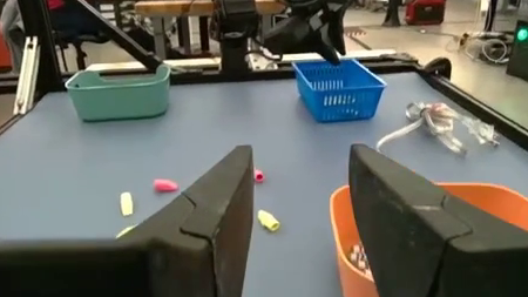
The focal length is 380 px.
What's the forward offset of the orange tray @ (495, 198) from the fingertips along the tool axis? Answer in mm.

167

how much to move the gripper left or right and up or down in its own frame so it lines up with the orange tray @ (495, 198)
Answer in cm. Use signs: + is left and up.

[-17.5, -12.3]

